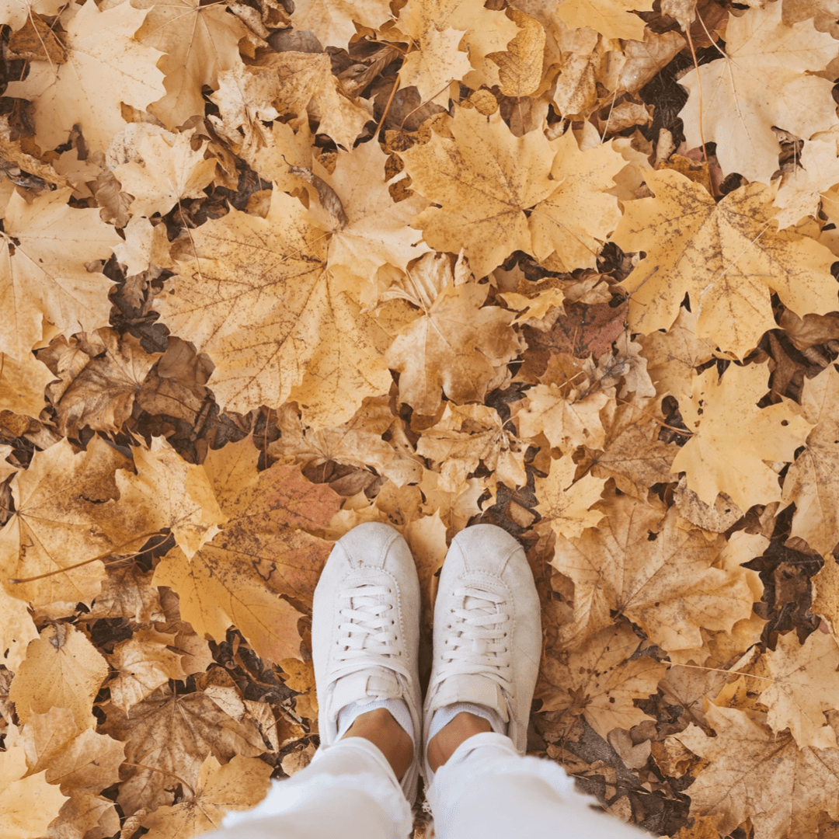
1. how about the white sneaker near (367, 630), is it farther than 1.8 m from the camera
no
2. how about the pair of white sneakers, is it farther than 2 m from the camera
no
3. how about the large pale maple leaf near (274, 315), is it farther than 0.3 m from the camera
yes
